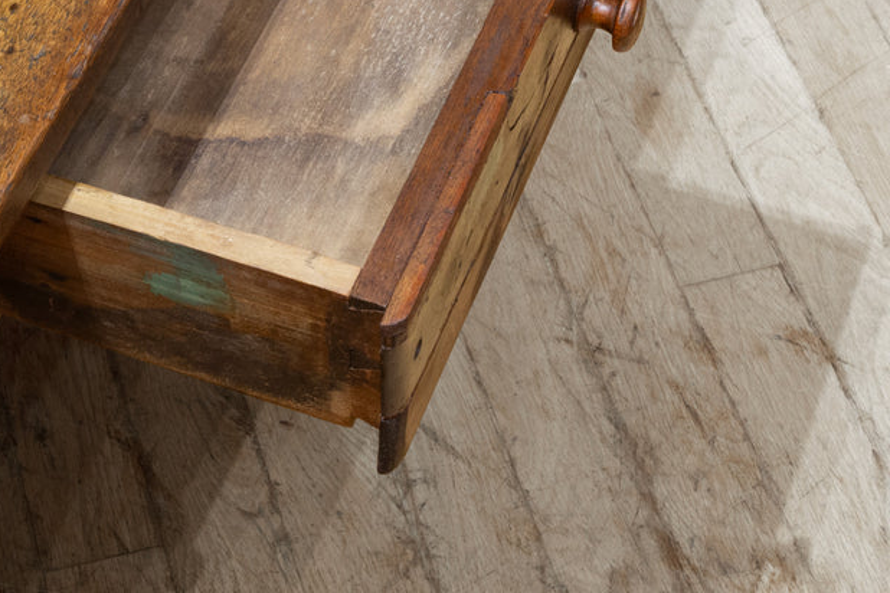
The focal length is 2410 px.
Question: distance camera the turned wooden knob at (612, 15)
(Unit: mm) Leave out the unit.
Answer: 1403

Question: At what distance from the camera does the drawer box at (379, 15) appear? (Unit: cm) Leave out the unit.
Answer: 151.9

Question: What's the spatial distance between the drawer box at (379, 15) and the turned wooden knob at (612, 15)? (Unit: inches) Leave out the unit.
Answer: 6.9

